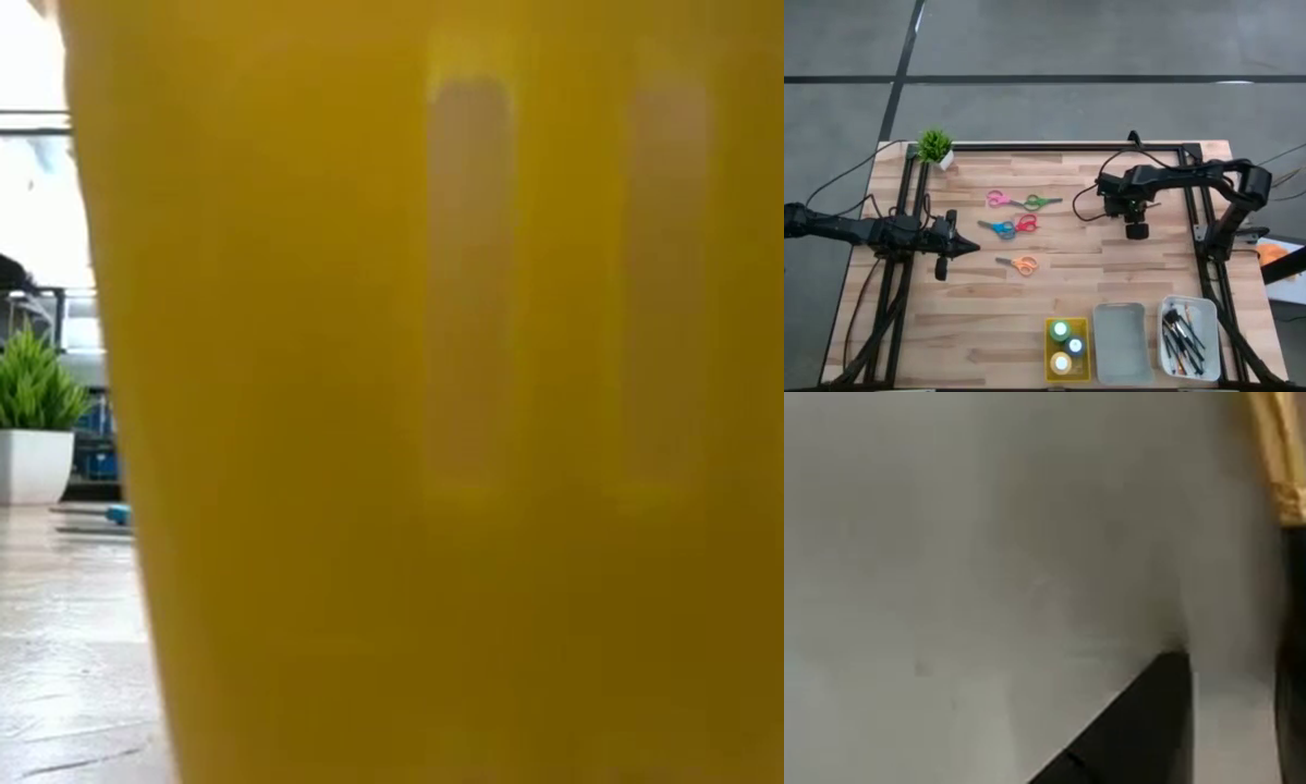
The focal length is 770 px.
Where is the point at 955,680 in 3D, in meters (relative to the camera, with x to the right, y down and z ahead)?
(-0.012, 0.013, 0.112)

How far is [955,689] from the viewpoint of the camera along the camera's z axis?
0.113 meters

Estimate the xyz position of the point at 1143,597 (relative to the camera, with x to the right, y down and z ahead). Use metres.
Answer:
(0.013, 0.001, 0.103)

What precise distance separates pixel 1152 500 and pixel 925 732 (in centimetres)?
4.9

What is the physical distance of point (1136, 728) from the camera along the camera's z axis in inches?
3.14

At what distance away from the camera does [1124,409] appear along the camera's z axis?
91mm

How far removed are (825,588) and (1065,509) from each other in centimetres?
3.3

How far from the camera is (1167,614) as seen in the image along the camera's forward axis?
10.4 cm

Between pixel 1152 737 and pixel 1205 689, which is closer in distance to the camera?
pixel 1152 737

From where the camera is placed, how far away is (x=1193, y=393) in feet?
0.291

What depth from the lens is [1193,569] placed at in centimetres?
10.1

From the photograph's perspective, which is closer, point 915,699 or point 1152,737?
point 1152,737

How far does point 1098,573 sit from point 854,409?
35 mm

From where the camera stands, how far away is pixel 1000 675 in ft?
0.366

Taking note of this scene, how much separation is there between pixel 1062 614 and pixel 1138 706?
0.077 ft

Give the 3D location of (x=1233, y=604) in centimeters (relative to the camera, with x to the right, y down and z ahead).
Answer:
(2.6, 0.2, 10.3)

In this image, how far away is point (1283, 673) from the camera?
0.098 m

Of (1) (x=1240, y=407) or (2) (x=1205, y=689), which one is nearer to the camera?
(1) (x=1240, y=407)

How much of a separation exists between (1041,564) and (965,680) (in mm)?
22

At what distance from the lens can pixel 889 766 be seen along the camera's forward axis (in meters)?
0.121
